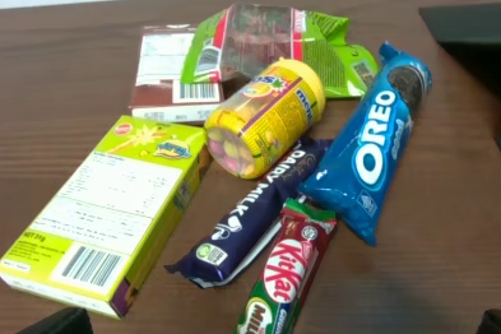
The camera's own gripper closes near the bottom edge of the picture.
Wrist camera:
Q1. how far left-right is the yellow-green snack box located at [79, 259] relative to the hand
Tell me briefly.
A1. 11.6 cm to the left.

Q2. How far across, left or right, is the green packet located at [255, 35] from the jaws? Tell me briefly.
A2. Roughly 2.4 cm to the left.

Q3. How far forward, along the gripper's axis, is the green packet located at [255, 35] from the tips of the jaws? Tell me briefly.
A3. 34.8 cm forward.

Q4. For pointing straight at the green packet located at [255, 35], is the needed shift up or down in the camera frame? Use a full sentence.
A4. Go up to aim at the green packet located at [255, 35].

